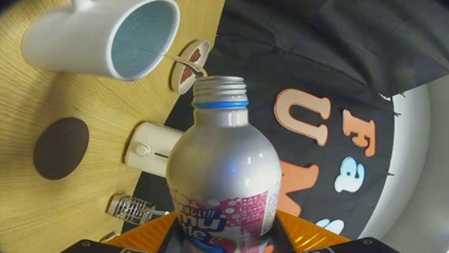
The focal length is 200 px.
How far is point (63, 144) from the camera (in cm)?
19.1
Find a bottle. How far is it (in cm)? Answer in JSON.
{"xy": [223, 172], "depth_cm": 9.2}
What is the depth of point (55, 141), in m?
0.176
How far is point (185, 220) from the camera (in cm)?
10.9
